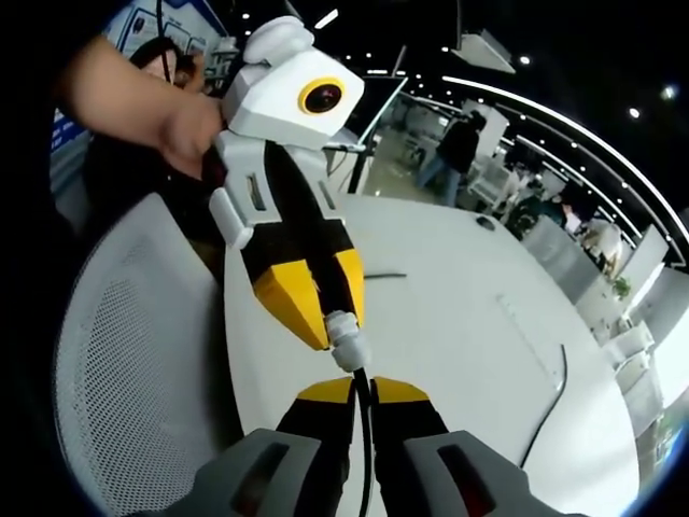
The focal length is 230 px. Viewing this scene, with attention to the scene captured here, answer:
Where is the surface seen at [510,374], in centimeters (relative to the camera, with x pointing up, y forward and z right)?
(-20.6, 32.7, 30.1)

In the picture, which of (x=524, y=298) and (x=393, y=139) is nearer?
(x=524, y=298)

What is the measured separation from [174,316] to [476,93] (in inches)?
236.94

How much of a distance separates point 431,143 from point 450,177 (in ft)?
4.596

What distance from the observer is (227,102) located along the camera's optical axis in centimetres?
9.2

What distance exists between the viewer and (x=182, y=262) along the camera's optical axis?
25.0 cm

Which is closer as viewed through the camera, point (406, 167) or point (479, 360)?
point (479, 360)

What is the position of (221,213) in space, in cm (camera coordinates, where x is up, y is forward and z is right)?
(2.6, 9.3, -6.4)

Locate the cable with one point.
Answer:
(365, 425)

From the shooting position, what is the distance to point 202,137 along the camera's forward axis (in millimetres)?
99

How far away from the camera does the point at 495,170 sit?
91.53 inches

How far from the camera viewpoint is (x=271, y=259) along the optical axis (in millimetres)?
95

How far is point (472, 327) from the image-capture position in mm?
395

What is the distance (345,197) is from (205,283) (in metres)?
0.458

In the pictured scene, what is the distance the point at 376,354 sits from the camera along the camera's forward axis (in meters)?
0.303

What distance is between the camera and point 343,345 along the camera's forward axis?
10.4 cm

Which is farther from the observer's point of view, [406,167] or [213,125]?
[406,167]

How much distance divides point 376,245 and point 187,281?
1.250 ft
